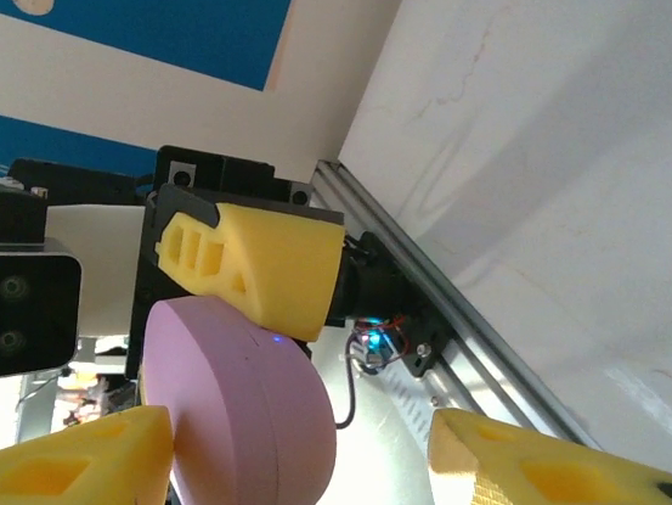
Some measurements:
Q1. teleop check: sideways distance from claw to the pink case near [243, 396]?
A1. 0.4in left

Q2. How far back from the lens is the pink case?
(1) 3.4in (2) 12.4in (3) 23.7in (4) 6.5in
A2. (1) 3.4in

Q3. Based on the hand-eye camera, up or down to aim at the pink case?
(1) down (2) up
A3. (2) up

